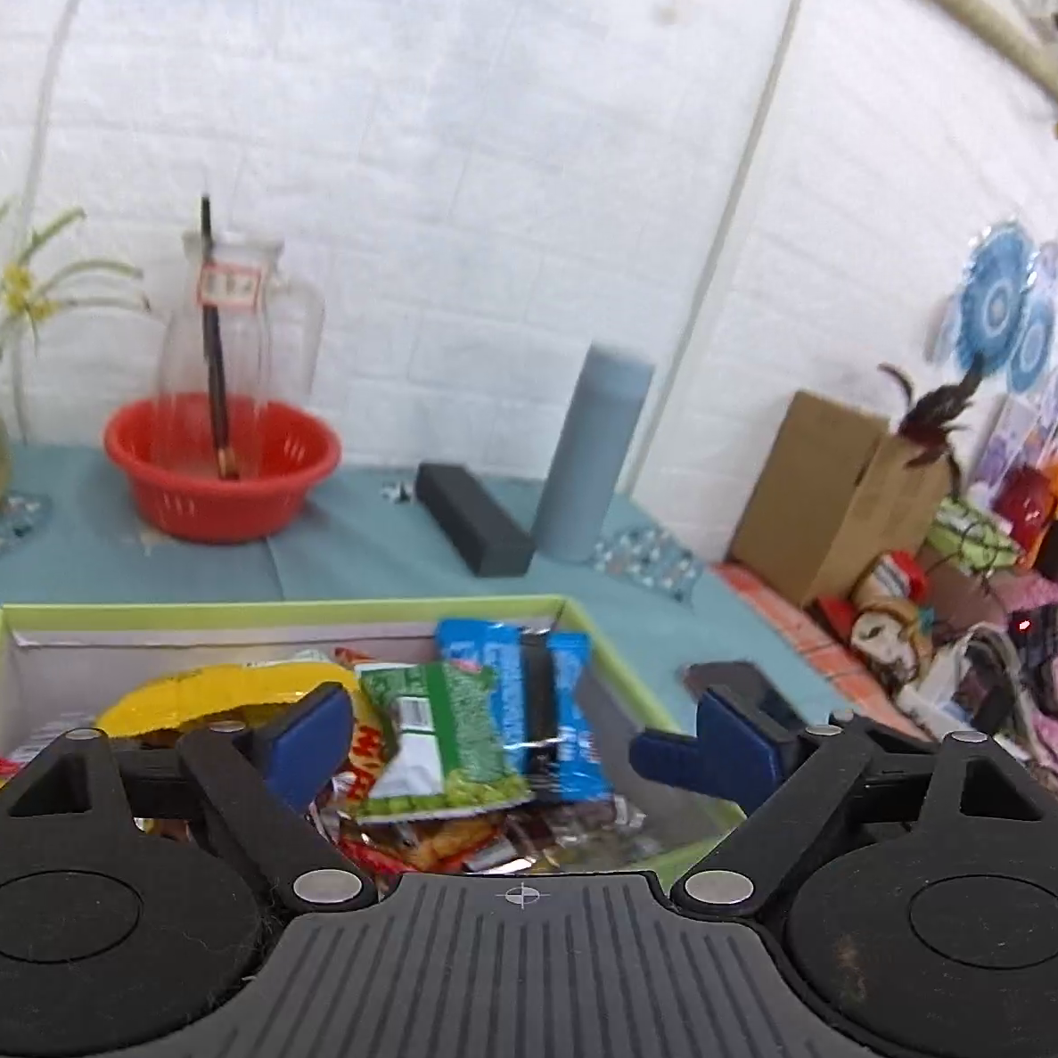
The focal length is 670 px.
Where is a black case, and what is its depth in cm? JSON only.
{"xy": [472, 519], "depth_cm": 53.7}
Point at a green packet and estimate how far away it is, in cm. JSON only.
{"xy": [445, 736], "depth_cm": 22.8}
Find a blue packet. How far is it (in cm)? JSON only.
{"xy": [526, 693], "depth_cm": 25.8}
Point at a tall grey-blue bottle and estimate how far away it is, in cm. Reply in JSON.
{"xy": [593, 456], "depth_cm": 54.3}
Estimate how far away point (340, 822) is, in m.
0.207
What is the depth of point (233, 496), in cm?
40.8
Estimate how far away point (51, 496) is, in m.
0.421
